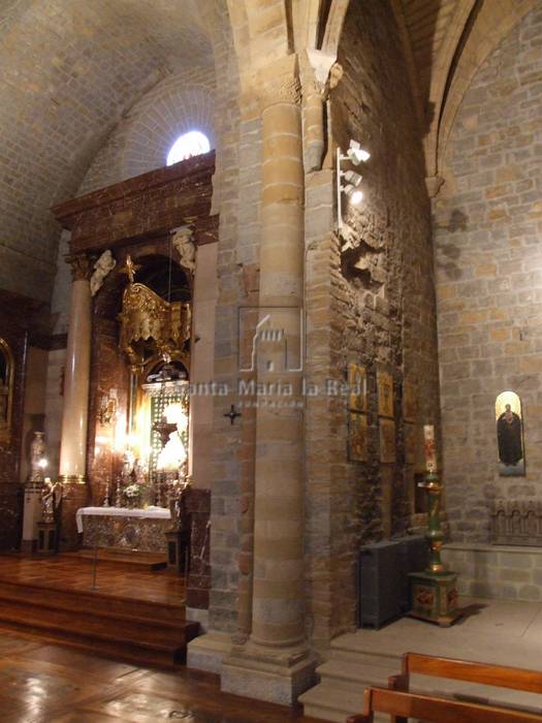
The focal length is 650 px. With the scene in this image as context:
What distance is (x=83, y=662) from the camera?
6.14 metres

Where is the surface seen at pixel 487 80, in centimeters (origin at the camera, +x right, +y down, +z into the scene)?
(329, -427, 983)

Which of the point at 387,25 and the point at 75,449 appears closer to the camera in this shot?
the point at 387,25

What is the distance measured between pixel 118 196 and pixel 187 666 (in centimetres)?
802

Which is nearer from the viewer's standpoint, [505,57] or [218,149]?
[218,149]

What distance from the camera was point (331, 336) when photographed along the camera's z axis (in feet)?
19.9

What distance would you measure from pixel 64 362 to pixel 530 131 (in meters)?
9.27

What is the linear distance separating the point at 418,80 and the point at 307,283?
212 inches

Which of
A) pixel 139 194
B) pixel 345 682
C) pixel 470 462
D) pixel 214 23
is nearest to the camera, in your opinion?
pixel 345 682

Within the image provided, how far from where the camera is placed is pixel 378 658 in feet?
17.5

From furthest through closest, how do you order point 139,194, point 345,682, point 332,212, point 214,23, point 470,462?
point 139,194 > point 470,462 > point 214,23 > point 332,212 > point 345,682

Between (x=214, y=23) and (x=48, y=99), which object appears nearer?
(x=214, y=23)

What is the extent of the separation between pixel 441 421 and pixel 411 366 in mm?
1436

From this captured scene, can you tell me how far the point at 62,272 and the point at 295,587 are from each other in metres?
10.1

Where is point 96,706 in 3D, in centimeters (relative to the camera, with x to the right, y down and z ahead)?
(-134, 266, 498)

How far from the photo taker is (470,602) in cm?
758

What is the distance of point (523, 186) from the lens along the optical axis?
9305 mm

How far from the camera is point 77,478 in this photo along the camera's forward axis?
1129 centimetres

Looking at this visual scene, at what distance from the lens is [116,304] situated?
1227 cm

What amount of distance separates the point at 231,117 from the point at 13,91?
6621 mm

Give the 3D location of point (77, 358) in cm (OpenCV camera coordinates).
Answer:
(-347, -5, 1163)

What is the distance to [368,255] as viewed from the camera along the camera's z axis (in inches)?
287

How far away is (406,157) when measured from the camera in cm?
907
